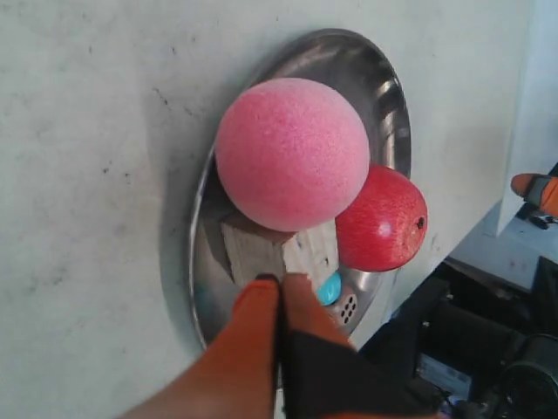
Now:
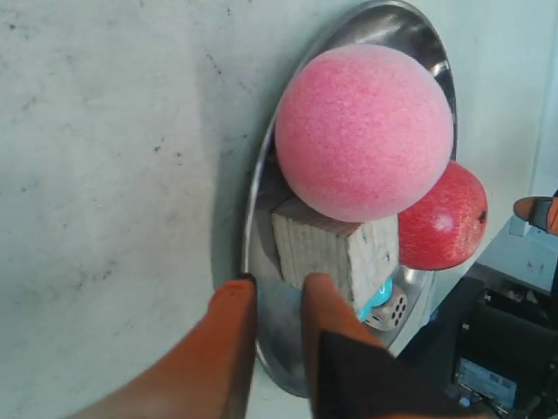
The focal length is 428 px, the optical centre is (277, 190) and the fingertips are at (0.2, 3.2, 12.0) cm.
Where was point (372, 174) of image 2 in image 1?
[292, 192]
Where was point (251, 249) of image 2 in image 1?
[197, 255]
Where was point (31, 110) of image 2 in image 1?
out of view
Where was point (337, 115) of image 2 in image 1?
[259, 142]
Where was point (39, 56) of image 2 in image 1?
out of view
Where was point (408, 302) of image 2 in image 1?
[359, 301]
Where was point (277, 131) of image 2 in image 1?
[216, 152]
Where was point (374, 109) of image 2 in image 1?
[290, 137]
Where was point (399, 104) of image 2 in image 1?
[312, 132]
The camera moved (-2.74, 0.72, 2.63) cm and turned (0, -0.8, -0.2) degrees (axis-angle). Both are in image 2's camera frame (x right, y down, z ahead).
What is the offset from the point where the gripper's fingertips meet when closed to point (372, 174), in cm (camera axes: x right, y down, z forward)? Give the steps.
Match in image 1: (292, 192)
Lens distortion: small
Without the rotation = (292, 192) rotated by (0, 0.8, 0.2) degrees = (298, 192)
Shift in x = 298 − 372 = -74 px
Pixels from centre = 298 − 277 = 21 px
Depth = (focal length × move right − pixels from centre × move ahead) ÷ shift = (428 × (-2.74) − 21 × 2.63) ÷ (-74) = (-1172.72 − 55.23) ÷ (-74) = -1227.95 ÷ (-74) = 16.6 cm
Right of the camera = (x − centre x) × depth ÷ focal length = (372 − 277) × 16.6 ÷ 428 = 3.7 cm
Down from the camera = (y − centre y) × depth ÷ focal length = (174 − 190) × 16.6 ÷ 428 = -0.6 cm
Offset = (right, down, depth) − fingertips = (3.7, -0.6, 16.6) − (0.2, 3.2, 12.0) = (3.5, -3.8, 4.6) cm
If I closed now, would that point be between the fingertips? no
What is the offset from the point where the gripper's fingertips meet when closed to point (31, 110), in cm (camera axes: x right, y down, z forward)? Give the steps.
Match in image 1: out of view, so can't triangulate
Depth by eye ≈ 13.4 cm
Right of the camera = (x − centre x) × depth ÷ focal length = (31 − 277) × 13.4 ÷ 428 = -7.7 cm
Down from the camera = (y − centre y) × depth ÷ focal length = (110 − 190) × 13.4 ÷ 428 = -2.5 cm
Offset = (right, down, depth) − fingertips = (-7.7, -2.5, 13.4) − (0.2, 3.2, 12.0) = (-7.9, -5.7, 1.4) cm
If I closed now, would that point be between the fingertips? no
